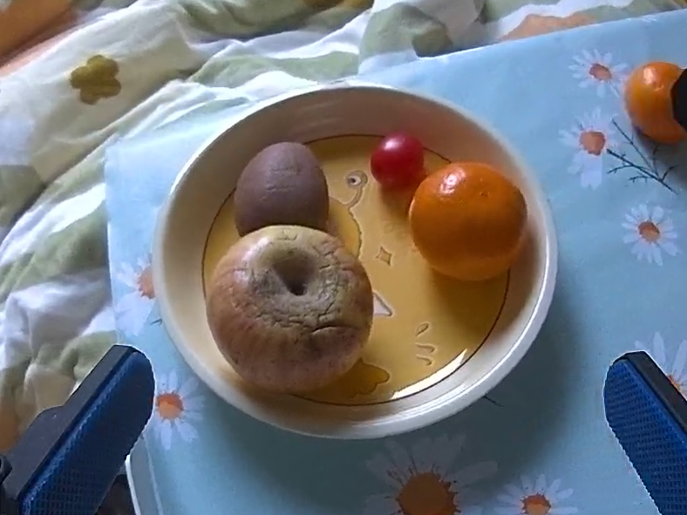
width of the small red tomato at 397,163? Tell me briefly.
0.029 meters
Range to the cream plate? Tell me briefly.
0.255 meters, roughly.
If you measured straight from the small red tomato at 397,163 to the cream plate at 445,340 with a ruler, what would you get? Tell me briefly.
Roughly 0.098 meters in a straight line.
